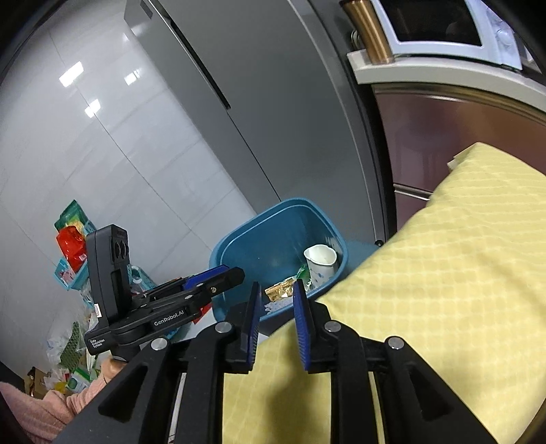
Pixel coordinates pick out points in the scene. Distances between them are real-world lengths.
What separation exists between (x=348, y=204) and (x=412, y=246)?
57.0 cm

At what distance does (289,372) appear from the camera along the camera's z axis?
12.7 cm

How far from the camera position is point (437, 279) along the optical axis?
117mm

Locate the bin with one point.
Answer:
(273,225)

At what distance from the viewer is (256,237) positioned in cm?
38.9

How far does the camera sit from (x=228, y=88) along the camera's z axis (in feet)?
1.948

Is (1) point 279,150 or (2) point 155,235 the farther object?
(2) point 155,235

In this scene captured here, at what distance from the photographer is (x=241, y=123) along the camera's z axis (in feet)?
2.365

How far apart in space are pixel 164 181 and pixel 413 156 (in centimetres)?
115.2

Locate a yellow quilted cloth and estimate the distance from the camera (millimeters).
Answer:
[444, 273], 116 millimeters

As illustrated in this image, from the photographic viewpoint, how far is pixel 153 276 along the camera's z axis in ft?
3.801

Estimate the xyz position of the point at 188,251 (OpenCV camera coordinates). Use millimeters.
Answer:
(-548, 100, 1256)

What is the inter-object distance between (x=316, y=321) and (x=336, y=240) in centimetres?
19.5

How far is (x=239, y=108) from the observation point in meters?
0.650

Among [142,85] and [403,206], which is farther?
[142,85]

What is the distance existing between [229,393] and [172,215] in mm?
1164

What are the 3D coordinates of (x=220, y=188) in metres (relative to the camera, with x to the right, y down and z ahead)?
(-0.327, -0.292, 1.237)

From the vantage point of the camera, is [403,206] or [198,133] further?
[198,133]

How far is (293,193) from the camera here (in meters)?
0.891
